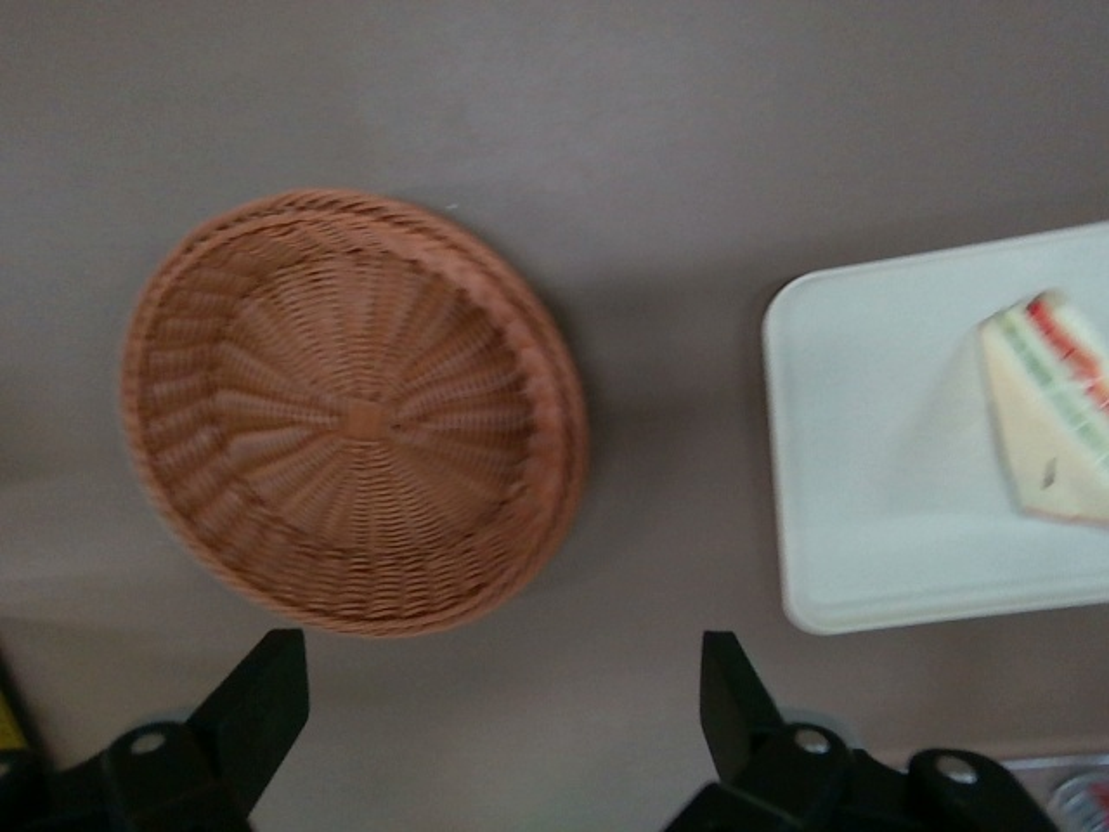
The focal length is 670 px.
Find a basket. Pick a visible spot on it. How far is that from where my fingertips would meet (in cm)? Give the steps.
Where the fingertips would meet: pixel (509, 640), depth ≈ 16.3 cm
Basket: pixel (356, 408), depth ≈ 45.4 cm
Ahead = object depth - fingertip depth = 45.4 - 16.3 = 29.1 cm
Right of the fingertips ≈ -12.5 cm
Down from the fingertips ≈ -6.4 cm
Distance = √(ahead² + right² + down²) = √(29.1² + (-12.5)² + (-6.4)²) = 32.3 cm
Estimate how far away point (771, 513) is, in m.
0.48
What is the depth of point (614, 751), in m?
0.56
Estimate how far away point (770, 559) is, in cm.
49.1
